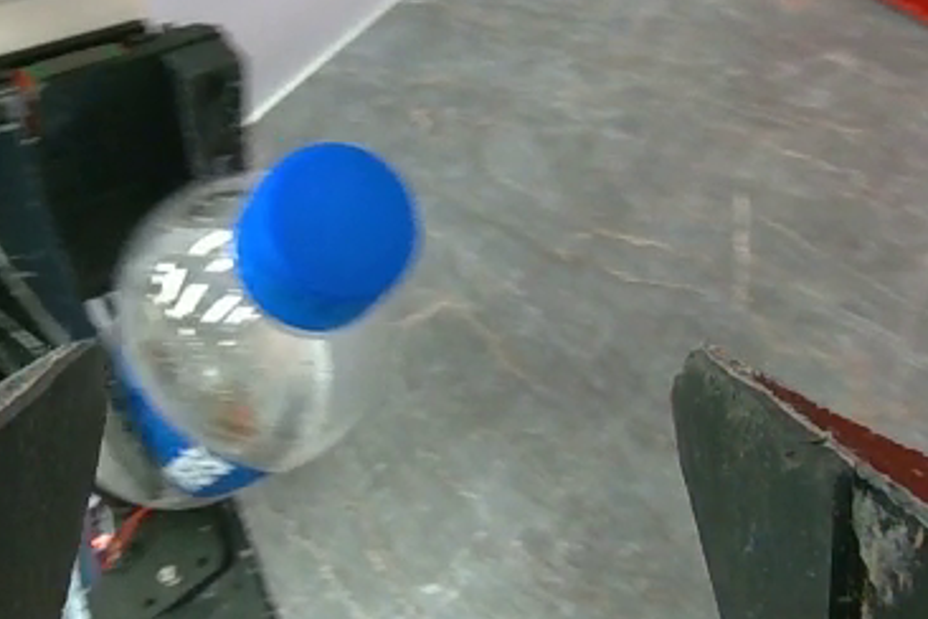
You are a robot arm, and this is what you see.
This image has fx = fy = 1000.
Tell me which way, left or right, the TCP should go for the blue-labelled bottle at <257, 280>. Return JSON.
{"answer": "left"}
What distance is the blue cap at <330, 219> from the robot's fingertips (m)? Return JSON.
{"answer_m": 0.032}
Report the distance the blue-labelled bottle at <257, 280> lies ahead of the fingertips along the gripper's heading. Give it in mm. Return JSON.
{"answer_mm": 24}
